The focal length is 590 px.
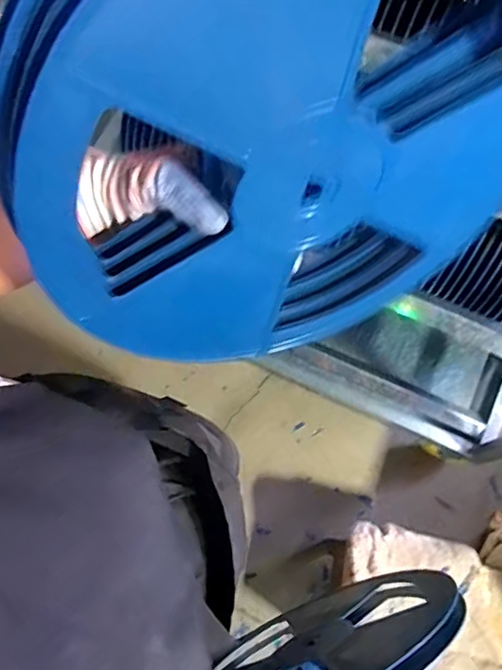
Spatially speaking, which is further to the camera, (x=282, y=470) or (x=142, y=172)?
(x=282, y=470)

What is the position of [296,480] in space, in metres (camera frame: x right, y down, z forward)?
(0.107, 0.344, 1.367)

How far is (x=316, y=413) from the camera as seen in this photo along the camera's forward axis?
4.559 feet

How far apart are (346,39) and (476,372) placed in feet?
3.580

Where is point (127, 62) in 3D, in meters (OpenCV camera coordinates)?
(-0.053, -0.115, 0.256)

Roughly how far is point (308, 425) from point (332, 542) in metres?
0.273

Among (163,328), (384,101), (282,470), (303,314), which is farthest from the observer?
(282,470)

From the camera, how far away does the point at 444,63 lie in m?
0.350

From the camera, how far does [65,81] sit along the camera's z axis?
0.250 meters

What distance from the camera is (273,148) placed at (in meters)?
0.316

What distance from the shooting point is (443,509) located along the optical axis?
1.388 metres

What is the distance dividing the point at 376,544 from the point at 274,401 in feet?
1.473

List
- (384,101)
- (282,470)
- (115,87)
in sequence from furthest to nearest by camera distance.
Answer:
1. (282,470)
2. (384,101)
3. (115,87)

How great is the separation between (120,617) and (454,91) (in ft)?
1.124

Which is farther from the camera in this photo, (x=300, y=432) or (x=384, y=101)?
(x=300, y=432)

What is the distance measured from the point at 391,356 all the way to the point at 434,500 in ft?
1.229

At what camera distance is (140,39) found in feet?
0.819

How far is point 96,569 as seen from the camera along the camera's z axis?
28.4 centimetres

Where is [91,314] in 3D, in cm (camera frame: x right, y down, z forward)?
(-10.0, -1.3, 36.6)

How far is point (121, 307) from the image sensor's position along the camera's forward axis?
0.372m

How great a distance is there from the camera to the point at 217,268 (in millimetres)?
378

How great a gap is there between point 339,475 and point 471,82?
1.122 m

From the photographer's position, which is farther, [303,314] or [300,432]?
[300,432]
